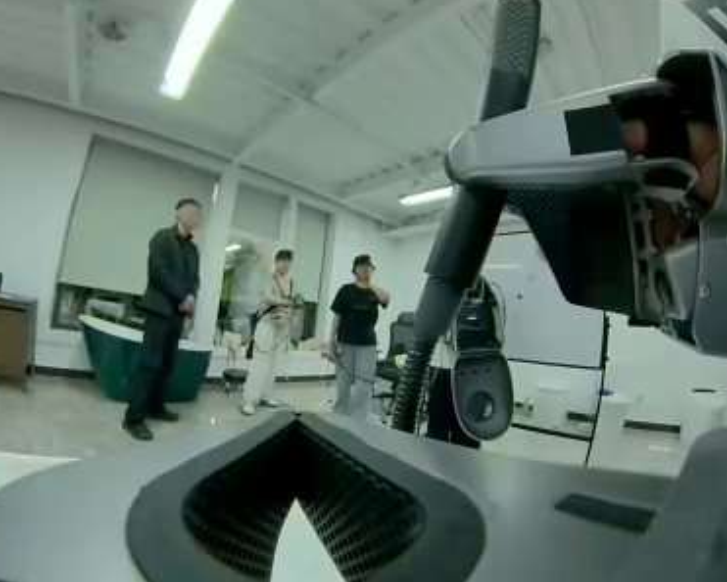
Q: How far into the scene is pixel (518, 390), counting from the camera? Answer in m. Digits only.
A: 3.52
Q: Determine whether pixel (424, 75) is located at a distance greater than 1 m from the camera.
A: yep
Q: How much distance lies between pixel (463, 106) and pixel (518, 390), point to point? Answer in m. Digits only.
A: 3.18
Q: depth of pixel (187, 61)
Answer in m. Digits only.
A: 1.32
